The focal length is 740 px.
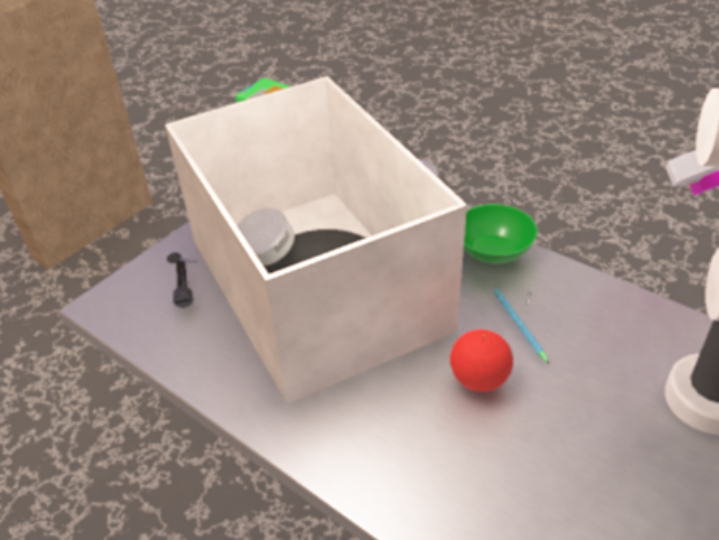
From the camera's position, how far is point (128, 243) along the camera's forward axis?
8.110 feet

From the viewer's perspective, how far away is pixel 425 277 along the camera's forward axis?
0.94 m

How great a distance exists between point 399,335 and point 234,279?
233mm

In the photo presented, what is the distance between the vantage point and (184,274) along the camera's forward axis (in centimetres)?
111.8

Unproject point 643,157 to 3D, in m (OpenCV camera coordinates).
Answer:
(1.019, -0.403, 2.710)

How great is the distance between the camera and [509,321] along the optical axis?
1048 mm

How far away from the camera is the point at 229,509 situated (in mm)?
1722

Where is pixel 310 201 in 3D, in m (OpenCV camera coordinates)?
(-0.085, -0.118, 1.269)

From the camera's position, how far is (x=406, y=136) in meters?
2.89

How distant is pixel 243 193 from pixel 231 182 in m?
0.03

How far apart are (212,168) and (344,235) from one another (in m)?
0.23

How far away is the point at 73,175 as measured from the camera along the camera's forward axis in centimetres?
231.8

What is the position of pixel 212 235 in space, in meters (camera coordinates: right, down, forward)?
(-0.205, -0.048, 1.026)

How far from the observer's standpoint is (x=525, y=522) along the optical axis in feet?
2.69

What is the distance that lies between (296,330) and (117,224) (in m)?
1.84

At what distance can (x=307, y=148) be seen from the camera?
1200 millimetres
